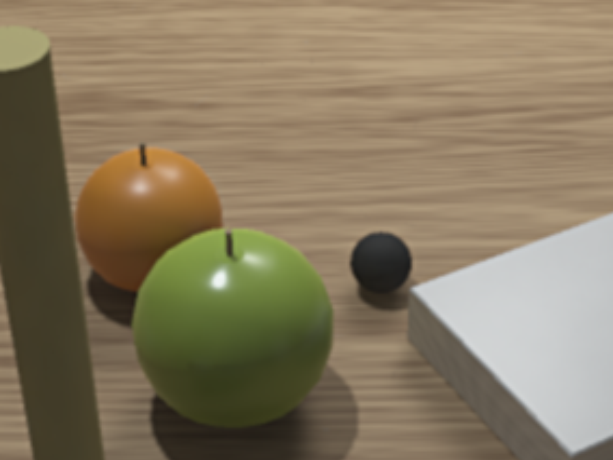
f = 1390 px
(1) I want to know how far the ball located at (x=380, y=262) is from the camera. Use mm. A rough figure will do.
Solution: 556 mm
(2) Tell me if point (x=458, y=29) is farther away than point (x=445, y=217). True or false?
Solution: true
(3) Which is farther out, point (x=529, y=180) or point (x=432, y=346)?
Solution: point (x=529, y=180)
(4) Tell me how far it is between the ball located at (x=380, y=262) and point (x=529, y=180). Use mm. A rough figure will do.
Solution: 113 mm
(5) Along the viewing direction, how far away is point (x=191, y=394) (mm)? A rough figure will do.
Solution: 479 mm
(6) how far apart point (x=458, y=29) and point (x=478, y=372)
Use mm. A rough figure will do.
Solution: 290 mm
